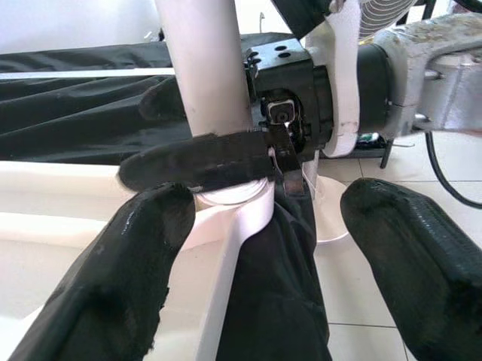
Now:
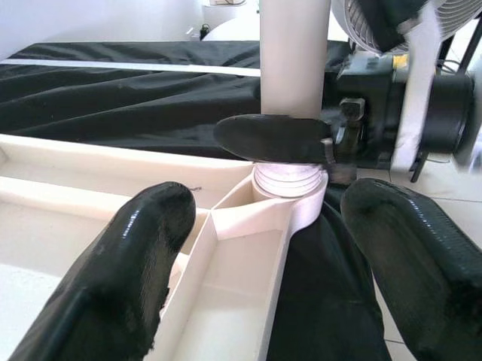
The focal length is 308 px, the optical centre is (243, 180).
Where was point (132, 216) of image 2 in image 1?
on the gripper
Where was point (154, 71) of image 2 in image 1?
[97, 78]
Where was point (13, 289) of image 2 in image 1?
out of view
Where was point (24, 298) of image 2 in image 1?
out of view
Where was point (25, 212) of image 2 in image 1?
out of view
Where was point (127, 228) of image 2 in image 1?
on the gripper
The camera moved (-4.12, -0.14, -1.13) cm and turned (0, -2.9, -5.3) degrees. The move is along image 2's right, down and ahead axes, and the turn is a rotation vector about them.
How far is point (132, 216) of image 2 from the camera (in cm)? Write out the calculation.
In image 1: it moves with the camera, so can't triangulate
Depth ≈ 7.0 cm
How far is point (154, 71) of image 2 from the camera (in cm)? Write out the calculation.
In image 1: (97, 78)
Lens distortion: small
With the camera's turn undone = (97, 78) rotated by (0, 2.9, 5.3) degrees = (125, 68)
Shift in x = 125 - 154 = -29 px
Pixels from centre = 125 - 243 = -118 px
Depth = (focal length × move right - pixels from centre × move ahead) / shift = (308 × (-4.12) - (-118) × (-1.13)) / (-29) = (-1268.96 - 133.34) / (-29) = -1402.3 / (-29) = 48.4 cm
